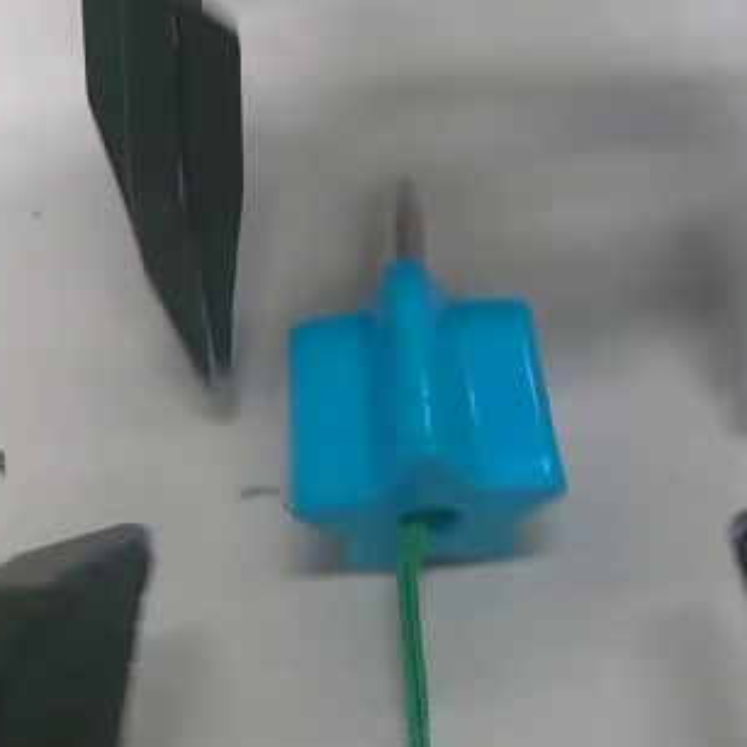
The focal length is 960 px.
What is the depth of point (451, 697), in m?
0.12
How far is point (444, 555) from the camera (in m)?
0.13
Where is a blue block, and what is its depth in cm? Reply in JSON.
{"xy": [419, 390], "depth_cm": 10.8}
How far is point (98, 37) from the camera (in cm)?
12.1
